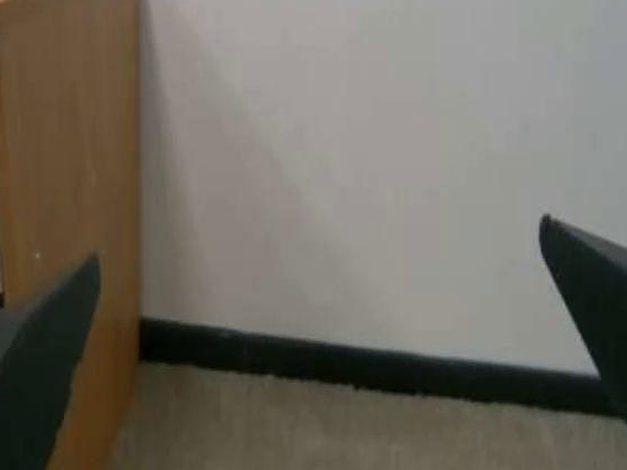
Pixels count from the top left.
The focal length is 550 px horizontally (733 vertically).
I want to know how far the spot at (x=187, y=103) is from the camera. No need to be exact.
Around 27 inches.
How far away from the viewer does the spot at (x=298, y=199) sit? No need to be exact.
The camera is 29 inches from the spot at (x=298, y=199).
If you stretched a string from the spot at (x=315, y=67) straight to the spot at (x=516, y=242), how long would it be? No need to be exact.
13 inches or so.
So how far away from us is the spot at (x=438, y=321) in this picture? No need to be exact.
31 inches or so.
Please report the distance between the lens and the spot at (x=371, y=328). No need to be exact.
Approximately 31 inches.
What depth does the camera see the spot at (x=315, y=67) at? No need to be exact.
About 27 inches.
Say how far the spot at (x=298, y=199) is from the spot at (x=187, y=103). No need to be exact.
About 7 inches.
